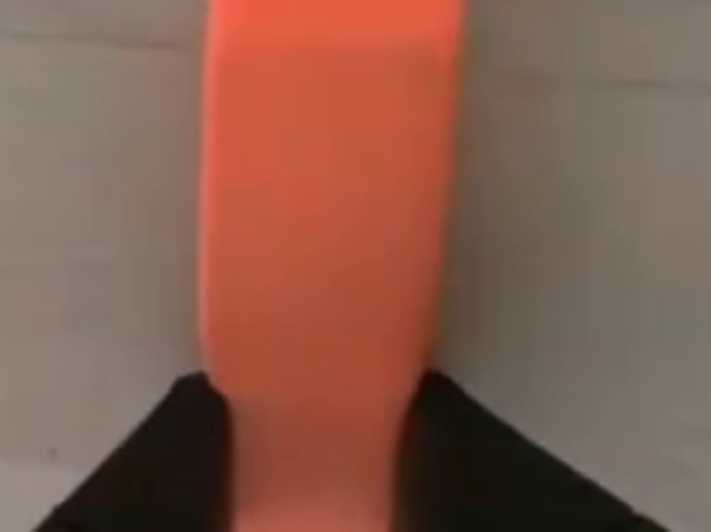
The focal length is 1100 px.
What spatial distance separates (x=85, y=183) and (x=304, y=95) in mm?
22

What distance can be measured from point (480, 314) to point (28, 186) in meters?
0.042

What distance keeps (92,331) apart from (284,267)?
0.070 ft

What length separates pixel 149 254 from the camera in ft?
0.316

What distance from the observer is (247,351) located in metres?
0.094

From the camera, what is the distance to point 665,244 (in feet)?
0.319

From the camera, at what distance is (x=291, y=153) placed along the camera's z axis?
88mm

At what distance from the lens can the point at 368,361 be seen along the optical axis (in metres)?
0.095

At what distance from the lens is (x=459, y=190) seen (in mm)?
95

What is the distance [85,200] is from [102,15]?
17 mm

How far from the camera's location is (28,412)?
0.341ft

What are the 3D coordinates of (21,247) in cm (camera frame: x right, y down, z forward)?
(-3.1, -0.2, 9.7)

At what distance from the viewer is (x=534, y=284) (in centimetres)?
9.9

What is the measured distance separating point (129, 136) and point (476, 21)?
31 millimetres

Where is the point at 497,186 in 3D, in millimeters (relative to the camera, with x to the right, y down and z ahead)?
(12, -7, 95)

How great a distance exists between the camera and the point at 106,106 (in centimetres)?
9.2

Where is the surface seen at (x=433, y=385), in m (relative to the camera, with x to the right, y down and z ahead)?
(0.007, 0.011, 0.100)
